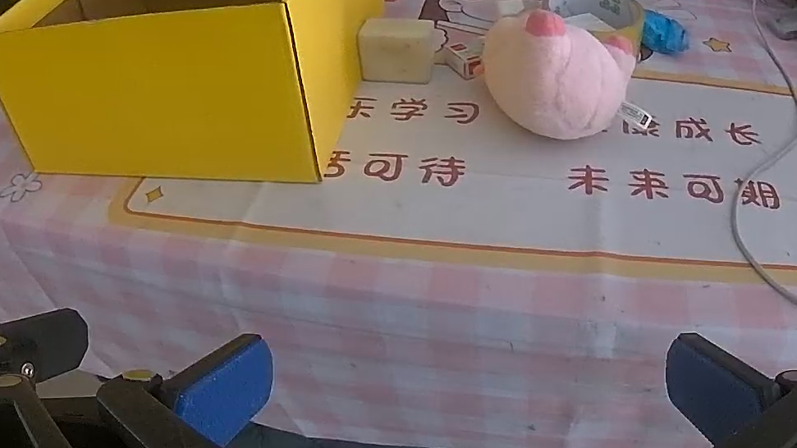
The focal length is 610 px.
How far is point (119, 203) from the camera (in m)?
0.349
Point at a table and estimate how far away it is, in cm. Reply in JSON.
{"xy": [488, 302], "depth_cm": 29.6}
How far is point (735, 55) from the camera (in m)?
0.485
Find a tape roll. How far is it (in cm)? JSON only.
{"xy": [599, 7], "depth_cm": 48.7}
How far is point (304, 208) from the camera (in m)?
0.346
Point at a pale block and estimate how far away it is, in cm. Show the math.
Pixel: (396, 48)
Edges: (398, 82), (402, 18)
Size in the image = sqrt((402 - 398)^2 + (82 - 18)^2) = 64 px
Real size: about 4.7 cm
Depth = focal length * real size / size in the image = 610 * 4.7 / 64 = 44.8 cm
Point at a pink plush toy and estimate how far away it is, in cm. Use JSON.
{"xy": [558, 77], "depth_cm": 34.2}
